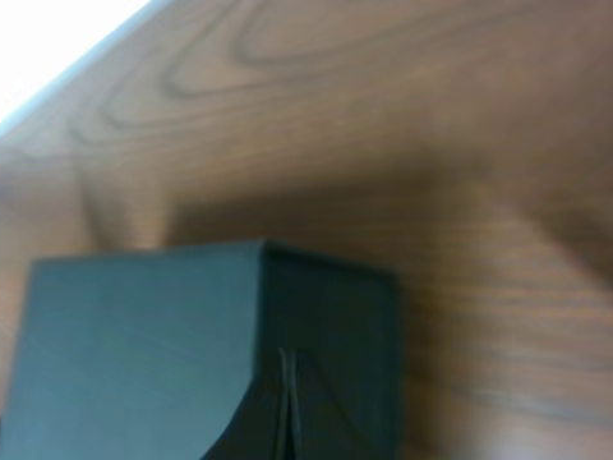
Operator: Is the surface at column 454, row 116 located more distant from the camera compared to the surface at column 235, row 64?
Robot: no
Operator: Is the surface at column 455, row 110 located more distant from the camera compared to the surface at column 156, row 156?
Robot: no
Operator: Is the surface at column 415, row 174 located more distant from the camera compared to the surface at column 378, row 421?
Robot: yes
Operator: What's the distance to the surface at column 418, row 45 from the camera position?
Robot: Roughly 19.3cm from the viewpoint.
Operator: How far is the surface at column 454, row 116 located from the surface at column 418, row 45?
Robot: I get 4.3cm.
